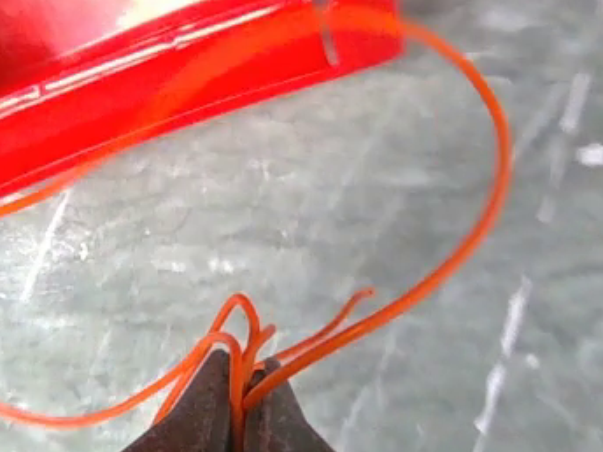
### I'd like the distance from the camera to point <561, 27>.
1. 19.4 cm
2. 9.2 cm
1.

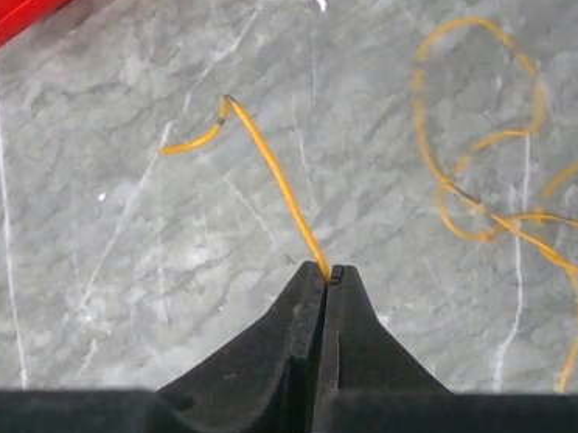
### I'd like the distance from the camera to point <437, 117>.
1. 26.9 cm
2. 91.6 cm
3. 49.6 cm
1.

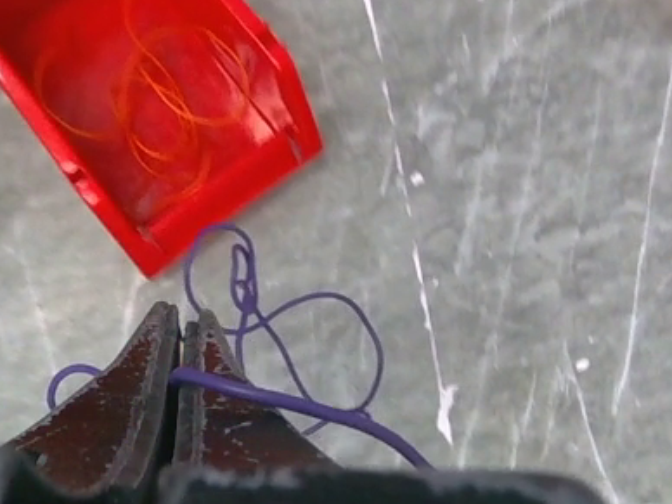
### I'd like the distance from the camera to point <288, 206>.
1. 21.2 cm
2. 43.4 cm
2.

